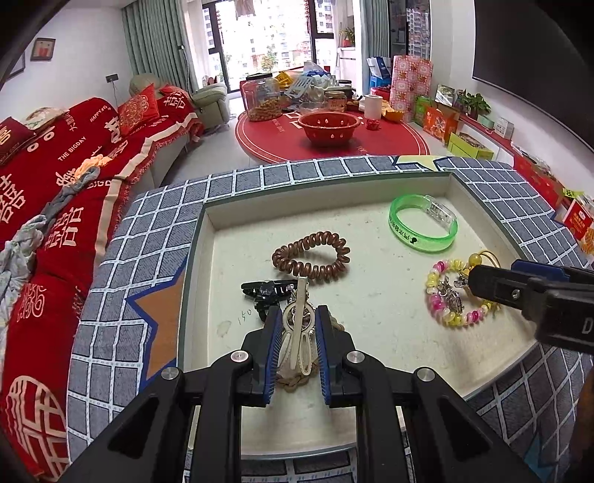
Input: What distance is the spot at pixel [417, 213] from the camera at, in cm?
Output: About 22.2 centimetres.
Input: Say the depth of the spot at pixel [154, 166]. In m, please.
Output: About 1.050 metres.
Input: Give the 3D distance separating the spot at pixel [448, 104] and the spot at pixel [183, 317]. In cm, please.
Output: About 269.9 centimetres.
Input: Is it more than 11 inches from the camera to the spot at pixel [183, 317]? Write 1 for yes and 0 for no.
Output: 0
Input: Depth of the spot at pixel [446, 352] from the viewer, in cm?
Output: About 12.9 centimetres.
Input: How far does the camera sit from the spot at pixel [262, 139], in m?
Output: About 0.687 metres.
